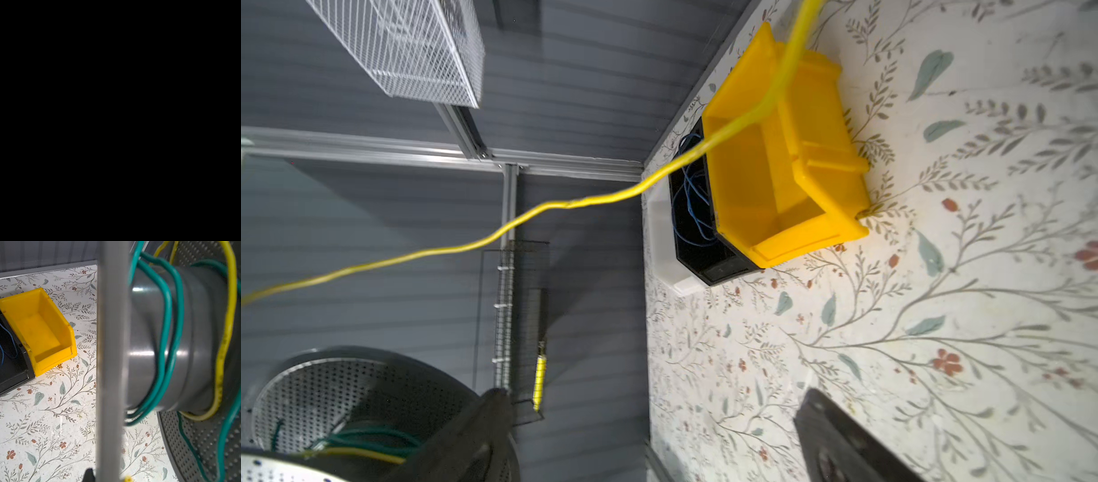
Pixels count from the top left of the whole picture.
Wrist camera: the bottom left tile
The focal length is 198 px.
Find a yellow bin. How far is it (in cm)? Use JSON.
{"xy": [37, 327], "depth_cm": 53.9}
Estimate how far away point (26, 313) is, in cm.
52.7
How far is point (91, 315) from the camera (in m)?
0.622
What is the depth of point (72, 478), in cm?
41.3
